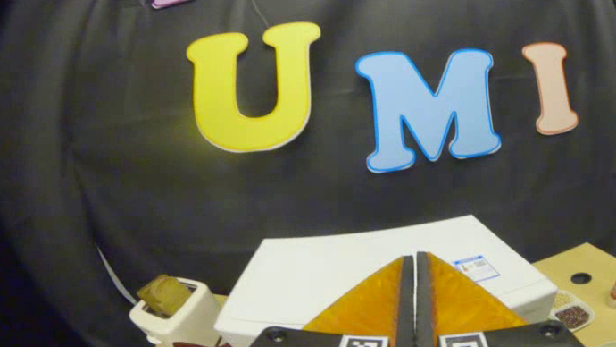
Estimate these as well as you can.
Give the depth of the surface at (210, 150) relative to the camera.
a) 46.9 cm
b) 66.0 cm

b

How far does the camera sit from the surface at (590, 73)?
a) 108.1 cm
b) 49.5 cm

b

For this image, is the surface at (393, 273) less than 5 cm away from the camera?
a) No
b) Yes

a

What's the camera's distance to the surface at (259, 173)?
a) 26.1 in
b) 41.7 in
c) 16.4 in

a

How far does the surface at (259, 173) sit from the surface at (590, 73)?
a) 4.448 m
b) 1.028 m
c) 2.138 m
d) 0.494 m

b

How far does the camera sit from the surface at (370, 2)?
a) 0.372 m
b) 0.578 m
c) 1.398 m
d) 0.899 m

b

